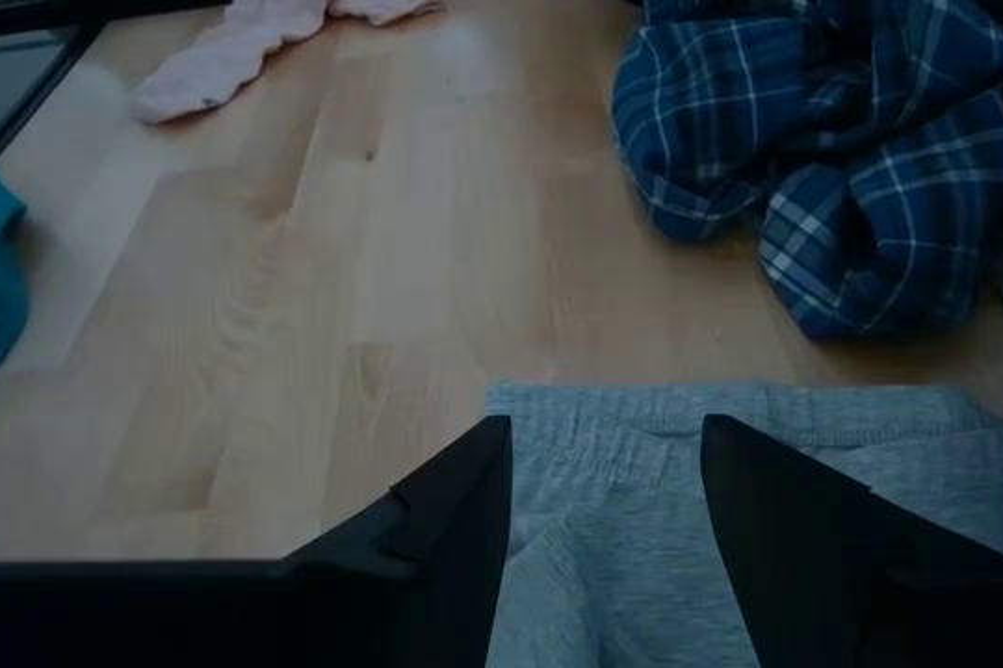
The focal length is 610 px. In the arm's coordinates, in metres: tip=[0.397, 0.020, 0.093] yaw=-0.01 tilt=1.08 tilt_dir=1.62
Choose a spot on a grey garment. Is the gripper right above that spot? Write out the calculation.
Grey garment: pixel (615, 596)
Going straight down, the gripper lands at: (611, 601)
Offset right in the image ≈ 0.001 m
Offset up in the image ≈ 0.002 m
Image right, in the arm's axes = (cos(yaw), sin(yaw)) = (cos(-0.01), sin(-0.01)) = (1.000, -0.010)
Image up, in the arm's axes = (-sin(yaw), cos(yaw)) = (0.010, 1.000)
Move = offset right · image right + offset up · image up = 0.001 · (1.000, -0.010) + 0.002 · (0.010, 1.000) = (0.001, 0.002) m
Target = tip + move = (0.397, 0.020) + (0.001, 0.002) = (0.398, 0.022) m
Length of the move = √(0.001² + 0.002²) = 0.002 m
Lined up (within 0.02 m)? 0.002 < 0.02, so yes
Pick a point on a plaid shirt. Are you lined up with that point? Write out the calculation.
Plaid shirt: pixel (810, 117)
Going straight down, the gripper lands at: (611, 601)
Offset right in the image ≈ 0.086 m
Offset up in the image ≈ 0.156 m
Image right, in the arm's axes = (cos(yaw), sin(yaw)) = (cos(-0.01), sin(-0.01)) = (1.000, -0.010)
Image up, in the arm's axes = (-sin(yaw), cos(yaw)) = (0.010, 1.000)
Move = offset right · image right + offset up · image up = 0.086 · (1.000, -0.010) + 0.156 · (0.010, 1.000) = (0.088, 0.155) m
Target = tip + move = (0.397, 0.020) + (0.088, 0.155) = (0.485, 0.175) m
Length of the move = √(0.088² + 0.155²) = 0.178 m
Lined up (within 0.02 m)? 0.178 ≥ 0.02, so no
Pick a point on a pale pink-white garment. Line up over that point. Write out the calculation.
Pale pink-white garment: pixel (203, 73)
Going straight down, the gripper lands at: (611, 601)
Offset right in the image ≈ -0.246 m
Offset up in the image ≈ 0.329 m
Image right, in the arm's axes = (cos(yaw), sin(yaw)) = (cos(-0.01), sin(-0.01)) = (1.000, -0.010)
Image up, in the arm's axes = (-sin(yaw), cos(yaw)) = (0.010, 1.000)
Move = offset right · image right + offset up · image up = -0.246 · (1.000, -0.010) + 0.329 · (0.010, 1.000) = (-0.243, 0.331) m
Target = tip + move = (0.397, 0.020) + (-0.243, 0.331) = (0.154, 0.351) m
Length of the move = √((-0.243)² + 0.331²) = 0.411 m
Lined up to begin with (within 0.02 m)? 0.411 ≥ 0.02, so no
